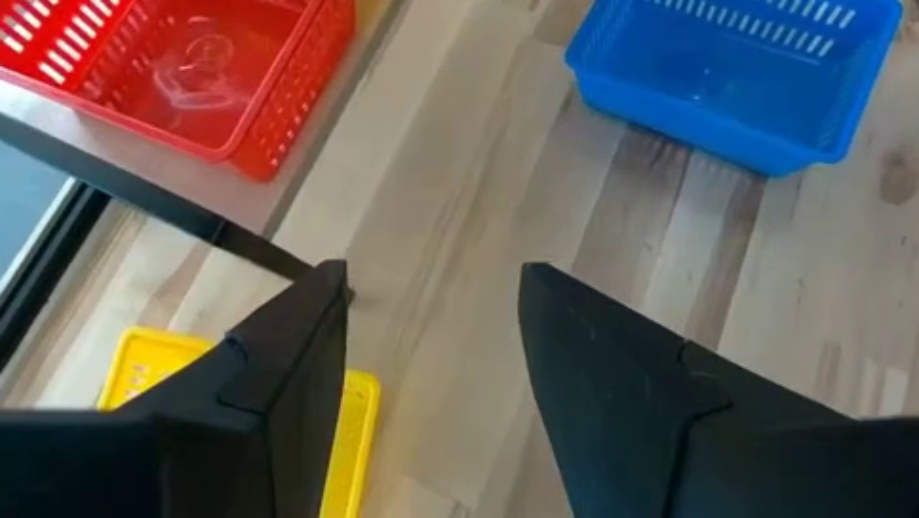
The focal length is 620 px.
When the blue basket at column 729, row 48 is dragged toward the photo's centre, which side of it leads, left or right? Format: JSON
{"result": "left"}
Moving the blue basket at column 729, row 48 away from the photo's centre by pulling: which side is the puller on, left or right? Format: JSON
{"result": "right"}
